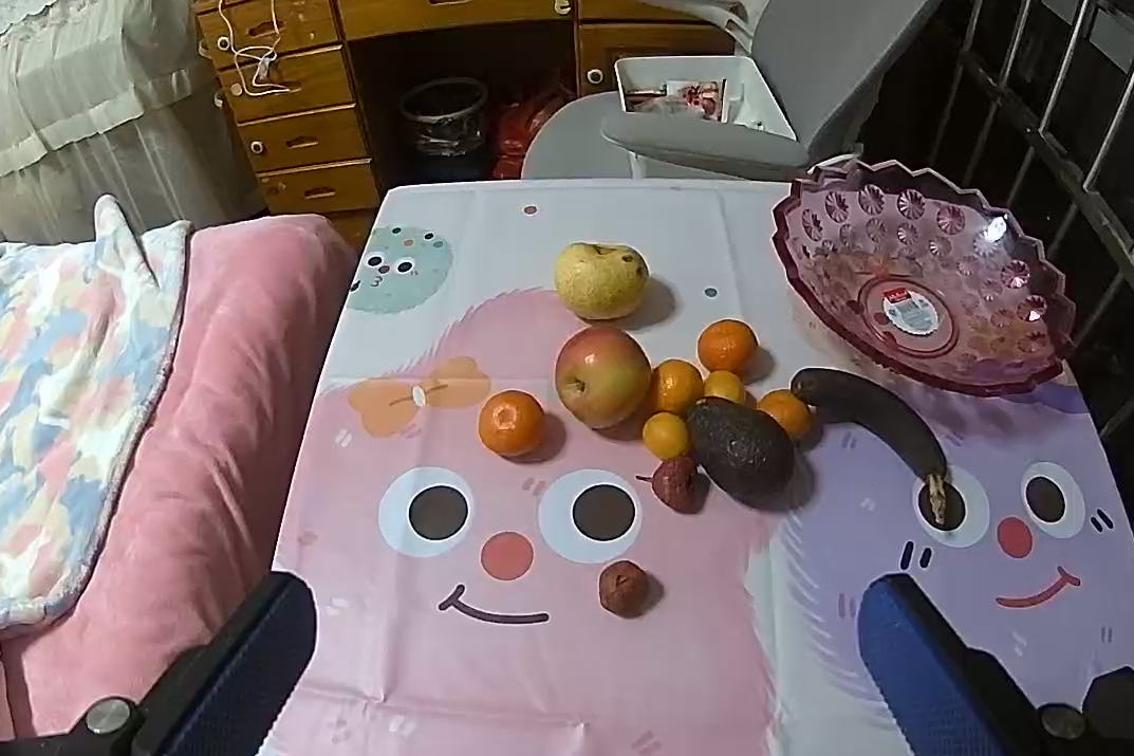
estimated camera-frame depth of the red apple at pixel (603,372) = 43.6 centimetres.
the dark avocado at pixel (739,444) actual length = 8.2 centimetres.
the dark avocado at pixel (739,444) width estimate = 5.5 centimetres.
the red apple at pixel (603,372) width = 6.6 centimetres.
